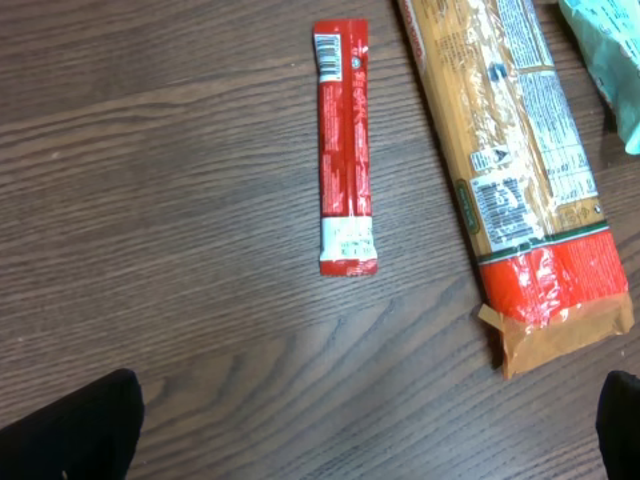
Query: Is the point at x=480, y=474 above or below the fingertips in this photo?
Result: below
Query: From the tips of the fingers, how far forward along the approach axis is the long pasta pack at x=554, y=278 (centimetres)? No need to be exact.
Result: 14 cm
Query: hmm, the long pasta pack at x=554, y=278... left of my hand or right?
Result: right
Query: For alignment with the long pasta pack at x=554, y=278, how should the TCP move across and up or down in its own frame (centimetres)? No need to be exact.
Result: 11 cm to the right, then 5 cm down
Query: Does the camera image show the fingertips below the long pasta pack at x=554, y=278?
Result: yes
